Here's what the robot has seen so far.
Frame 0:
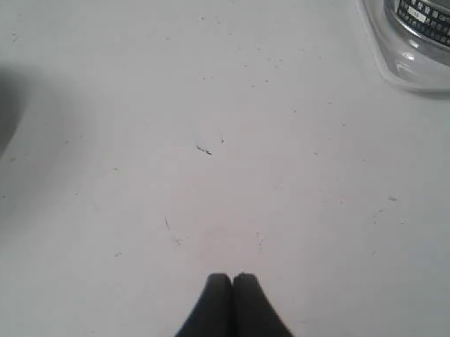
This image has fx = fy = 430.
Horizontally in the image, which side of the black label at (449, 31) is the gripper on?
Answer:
left
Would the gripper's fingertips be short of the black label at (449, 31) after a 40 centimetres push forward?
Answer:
nope
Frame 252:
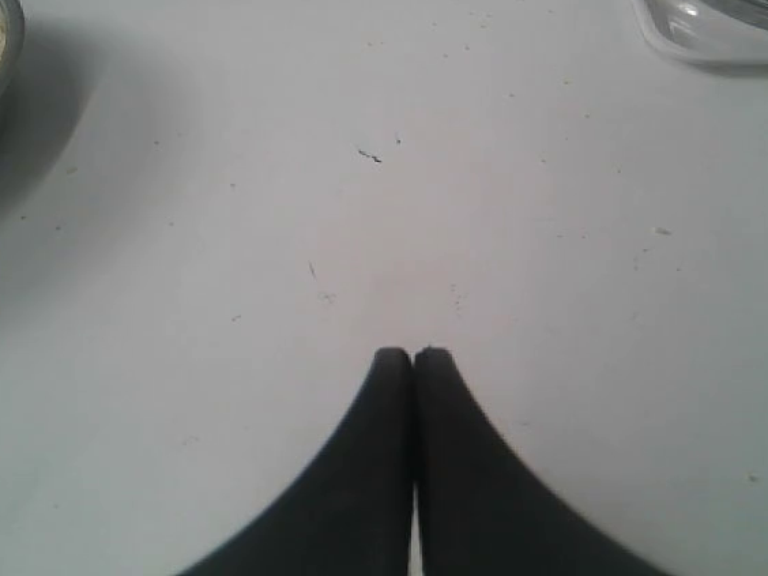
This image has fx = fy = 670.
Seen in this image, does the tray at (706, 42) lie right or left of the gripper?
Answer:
right
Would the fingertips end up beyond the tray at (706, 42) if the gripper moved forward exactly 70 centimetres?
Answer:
yep
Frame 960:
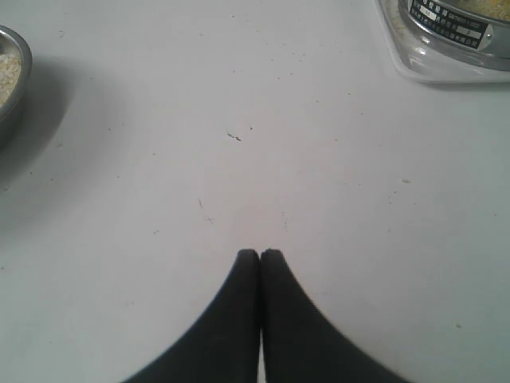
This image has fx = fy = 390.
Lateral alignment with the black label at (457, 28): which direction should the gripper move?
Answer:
right
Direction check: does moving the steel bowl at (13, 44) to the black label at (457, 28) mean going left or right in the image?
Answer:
right
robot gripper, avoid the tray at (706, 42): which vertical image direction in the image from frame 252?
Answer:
down
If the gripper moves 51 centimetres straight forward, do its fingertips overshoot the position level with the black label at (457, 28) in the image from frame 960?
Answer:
yep
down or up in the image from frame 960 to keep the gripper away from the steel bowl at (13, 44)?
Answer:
down
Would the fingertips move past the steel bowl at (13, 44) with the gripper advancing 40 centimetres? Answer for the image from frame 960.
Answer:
yep
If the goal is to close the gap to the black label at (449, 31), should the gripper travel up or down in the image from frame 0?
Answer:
up
